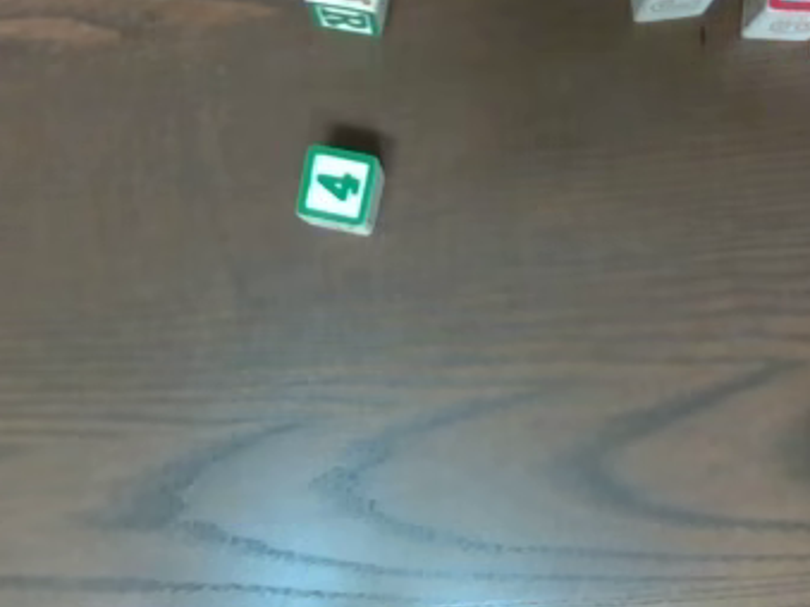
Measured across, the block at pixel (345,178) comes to 3.2cm.
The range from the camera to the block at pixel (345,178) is 31.9cm.
